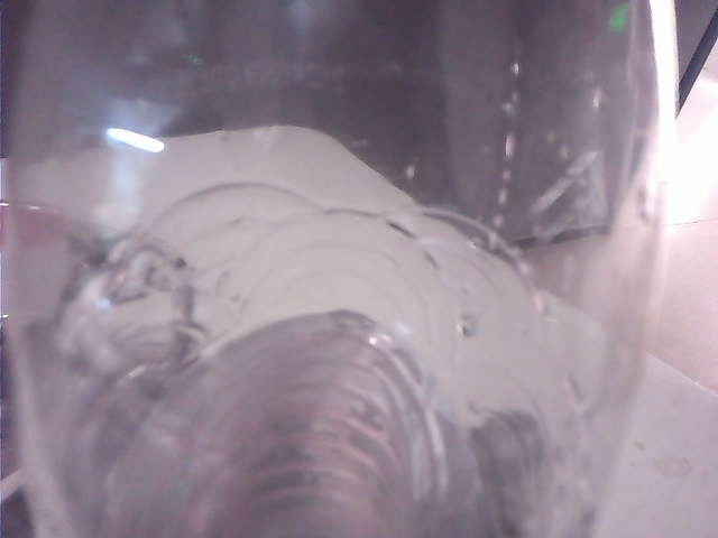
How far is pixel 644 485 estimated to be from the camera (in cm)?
24.4

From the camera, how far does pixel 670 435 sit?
273 mm

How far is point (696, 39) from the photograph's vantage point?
5.865 ft

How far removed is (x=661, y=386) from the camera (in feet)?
1.00

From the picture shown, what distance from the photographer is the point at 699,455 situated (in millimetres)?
265

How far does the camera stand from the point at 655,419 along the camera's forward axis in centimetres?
28.1

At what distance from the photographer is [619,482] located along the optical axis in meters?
0.24

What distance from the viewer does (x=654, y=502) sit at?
23.7 centimetres
